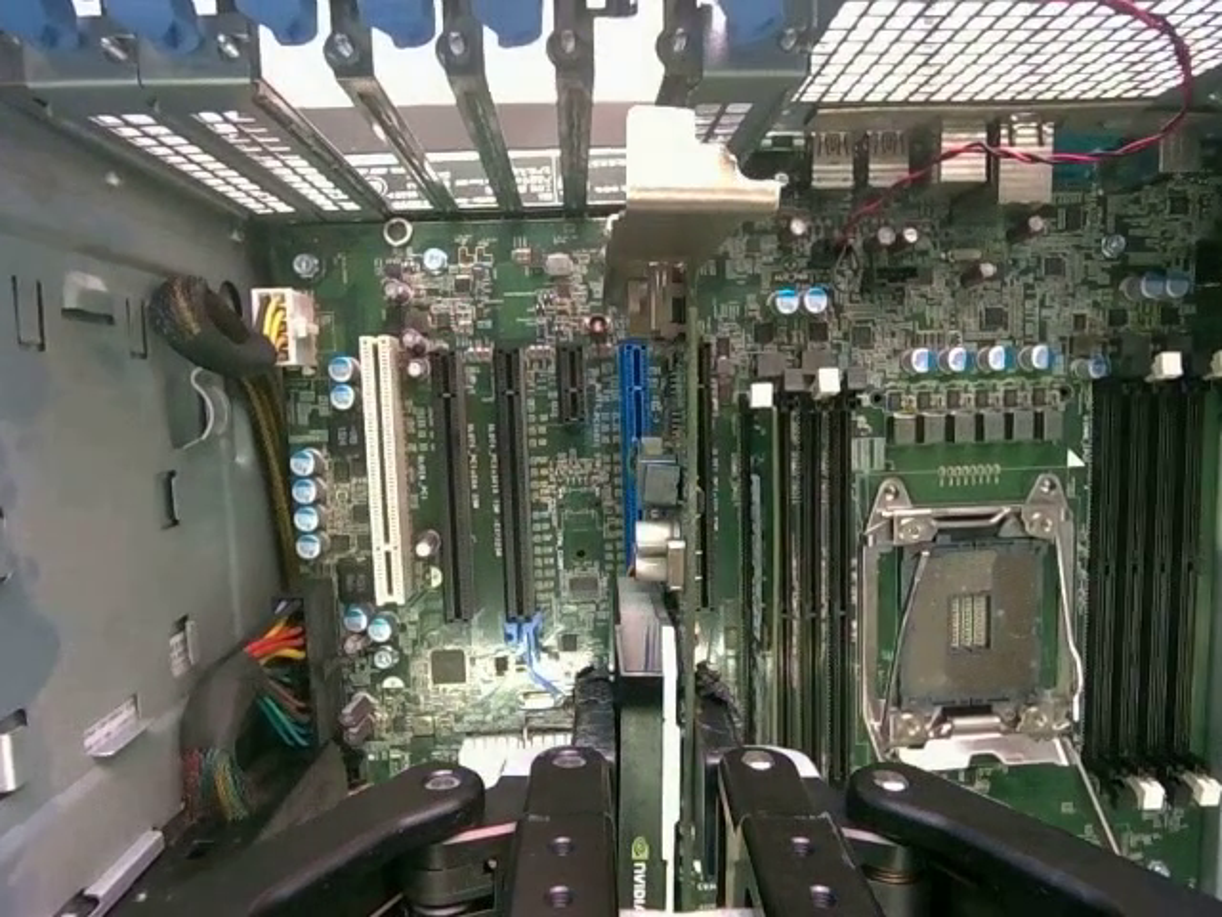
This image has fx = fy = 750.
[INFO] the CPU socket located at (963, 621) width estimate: 7.4 cm
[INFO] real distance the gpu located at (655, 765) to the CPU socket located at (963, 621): 18.0 cm
